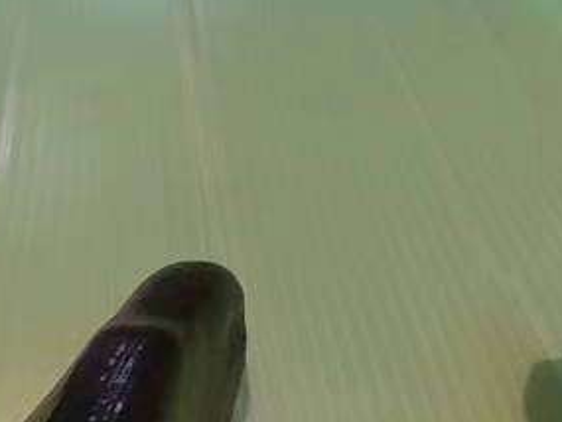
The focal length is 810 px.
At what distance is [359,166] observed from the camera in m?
0.171

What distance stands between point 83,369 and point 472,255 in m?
0.094

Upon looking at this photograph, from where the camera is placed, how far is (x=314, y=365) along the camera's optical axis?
13.0cm

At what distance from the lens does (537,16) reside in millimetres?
225

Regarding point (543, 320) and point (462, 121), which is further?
point (462, 121)

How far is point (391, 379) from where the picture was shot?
0.419 ft

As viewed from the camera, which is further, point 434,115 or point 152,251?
point 434,115

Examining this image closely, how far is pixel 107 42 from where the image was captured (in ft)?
0.685

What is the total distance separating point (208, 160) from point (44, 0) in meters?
0.084

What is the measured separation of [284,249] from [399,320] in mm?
27

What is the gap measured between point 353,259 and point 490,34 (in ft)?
0.322

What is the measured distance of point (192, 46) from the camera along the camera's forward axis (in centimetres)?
20.8

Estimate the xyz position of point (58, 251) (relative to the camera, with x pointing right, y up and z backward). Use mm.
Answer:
(-41, -7, -152)

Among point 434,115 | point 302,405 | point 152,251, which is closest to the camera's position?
point 302,405

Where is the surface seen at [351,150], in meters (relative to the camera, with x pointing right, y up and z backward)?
(0.016, 0.013, -0.176)

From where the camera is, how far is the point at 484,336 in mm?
135

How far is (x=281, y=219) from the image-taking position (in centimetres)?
15.8

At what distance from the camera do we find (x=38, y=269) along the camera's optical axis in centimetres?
14.9

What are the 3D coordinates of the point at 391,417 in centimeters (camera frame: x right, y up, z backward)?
(1.7, -3.2, -12.2)

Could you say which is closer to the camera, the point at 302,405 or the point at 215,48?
the point at 302,405

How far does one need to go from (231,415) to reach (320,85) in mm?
103

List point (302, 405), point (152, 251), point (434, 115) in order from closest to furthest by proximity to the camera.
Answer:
point (302, 405), point (152, 251), point (434, 115)

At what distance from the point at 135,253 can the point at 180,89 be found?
0.182 ft
